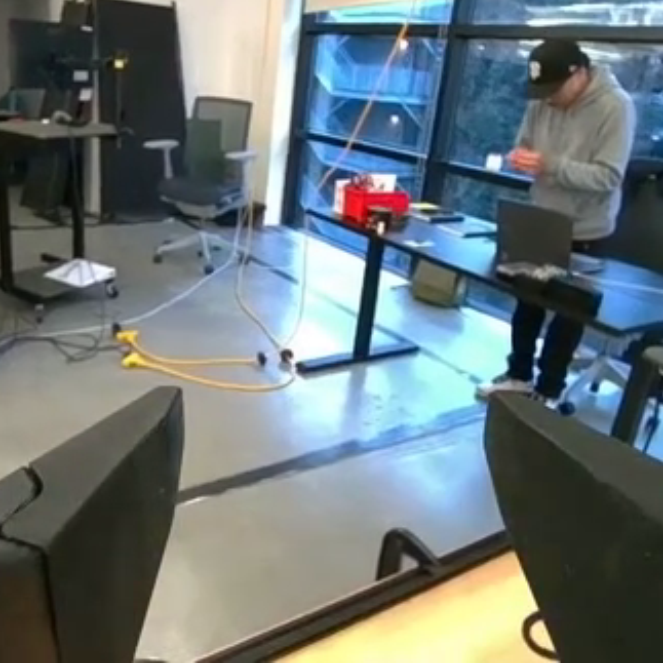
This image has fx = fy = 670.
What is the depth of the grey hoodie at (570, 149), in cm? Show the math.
True size ≈ 40.5 cm
Edges: (517, 139), (626, 160)
Size in pixels = √((626 − 517)² + (160 − 139)²) = 111 px
Distance from the camera = focal length × true size ÷ size in pixels = 670 × 40.5 ÷ 111 = 244.5 cm
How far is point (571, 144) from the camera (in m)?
2.44
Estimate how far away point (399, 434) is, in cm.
279.3
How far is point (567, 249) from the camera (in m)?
2.25
